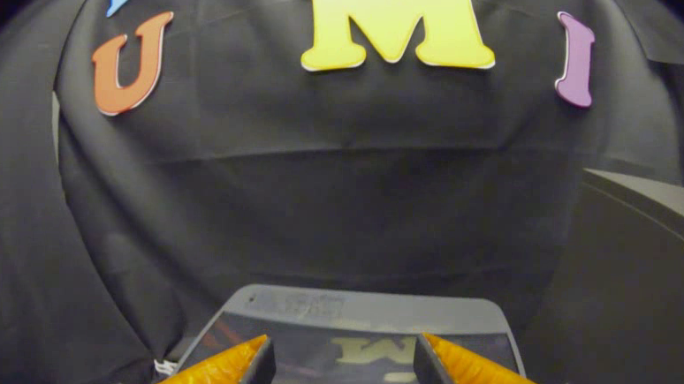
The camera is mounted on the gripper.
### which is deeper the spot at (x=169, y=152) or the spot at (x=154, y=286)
The spot at (x=154, y=286) is farther.

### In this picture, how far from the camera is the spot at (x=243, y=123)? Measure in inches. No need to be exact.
Its depth is about 21 inches.

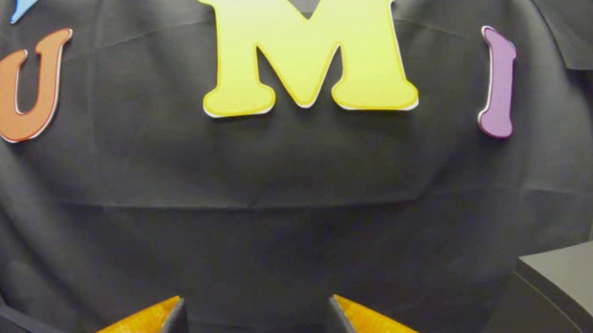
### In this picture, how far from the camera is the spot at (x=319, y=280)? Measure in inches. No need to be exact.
Its depth is about 19 inches.

